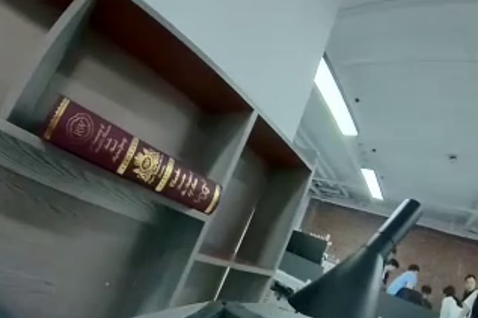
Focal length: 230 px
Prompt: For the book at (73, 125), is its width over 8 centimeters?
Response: Nope

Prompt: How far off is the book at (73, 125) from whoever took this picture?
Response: 7.1 inches

